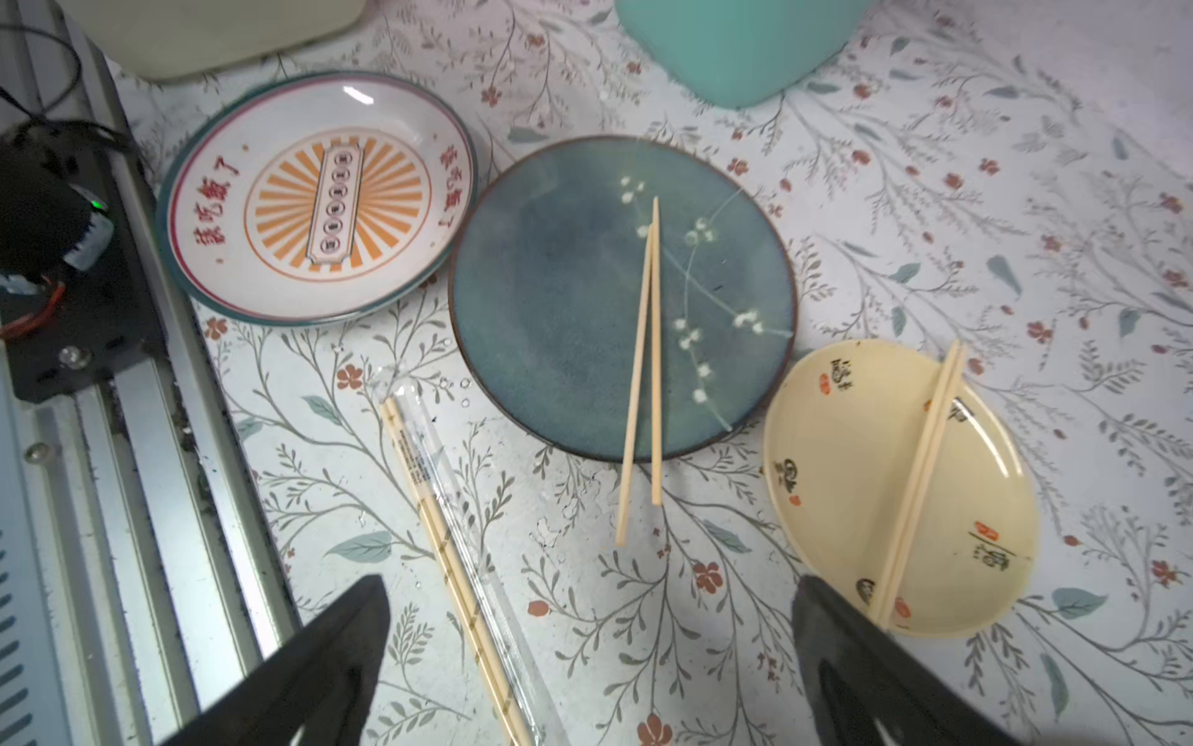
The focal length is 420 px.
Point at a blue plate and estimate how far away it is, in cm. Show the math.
Position in the image: (544, 286)
Edges: (468, 222), (778, 380)
Size in the image = √((778 − 468)² + (380 − 222)²) = 348 px
Actual size ≈ 21.0 cm
Distance = focal length × actual size / size in the image = 420 × 21.0 / 348 = 25.3 cm
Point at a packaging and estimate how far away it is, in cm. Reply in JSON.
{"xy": [391, 386], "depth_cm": 25.5}
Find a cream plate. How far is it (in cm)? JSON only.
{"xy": [320, 188], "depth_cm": 29.7}
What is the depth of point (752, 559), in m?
0.232
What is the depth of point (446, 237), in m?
0.271
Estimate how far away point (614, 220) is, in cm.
29.6
